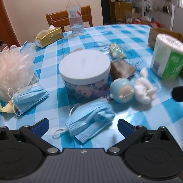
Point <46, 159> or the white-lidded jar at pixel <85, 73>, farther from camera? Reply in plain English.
Of point <46, 159> and the white-lidded jar at pixel <85, 73>, the one farther from the camera is the white-lidded jar at pixel <85, 73>.

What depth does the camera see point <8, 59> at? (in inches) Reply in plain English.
The z-distance from the camera to point <8, 59> is 7.5 in.

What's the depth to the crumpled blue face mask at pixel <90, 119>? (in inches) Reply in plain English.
The crumpled blue face mask at pixel <90, 119> sits 6.2 in from the camera.

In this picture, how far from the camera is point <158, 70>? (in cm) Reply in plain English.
The camera sees point <158, 70> at a depth of 23.7 cm.

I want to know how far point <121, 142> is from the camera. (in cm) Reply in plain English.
The range from the camera to point <121, 142> is 6.7 cm.

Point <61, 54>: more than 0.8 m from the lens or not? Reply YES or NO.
NO.

